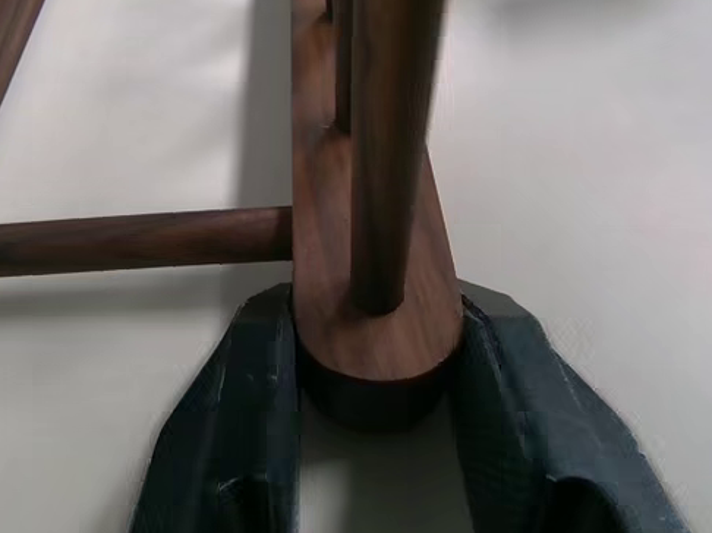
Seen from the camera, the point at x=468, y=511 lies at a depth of 8.6 centimetres.
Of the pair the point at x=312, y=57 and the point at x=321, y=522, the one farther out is the point at x=312, y=57.
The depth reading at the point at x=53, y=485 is 8.8 centimetres.
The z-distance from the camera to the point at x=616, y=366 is 10.0 centimetres.
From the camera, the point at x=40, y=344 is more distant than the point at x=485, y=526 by 2.8 centimetres.
